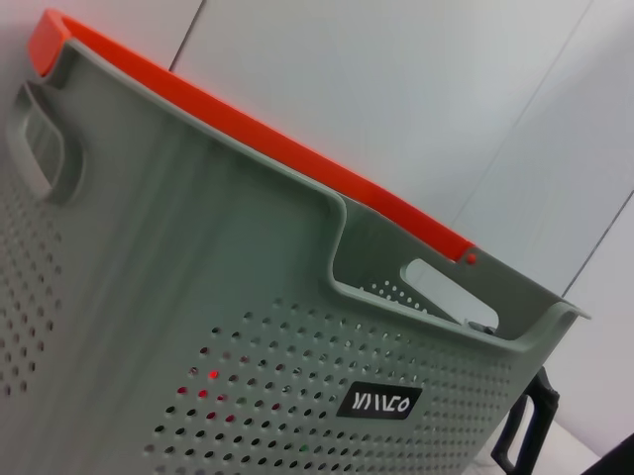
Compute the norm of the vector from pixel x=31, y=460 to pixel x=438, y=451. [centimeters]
24.5cm
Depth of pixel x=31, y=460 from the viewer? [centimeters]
26.1cm
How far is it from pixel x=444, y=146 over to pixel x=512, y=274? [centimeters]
20.4cm
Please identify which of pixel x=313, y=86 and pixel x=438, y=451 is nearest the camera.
pixel x=438, y=451
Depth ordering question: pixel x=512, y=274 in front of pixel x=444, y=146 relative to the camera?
yes
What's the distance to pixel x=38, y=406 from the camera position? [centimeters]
25.9cm
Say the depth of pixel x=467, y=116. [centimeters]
64.6cm
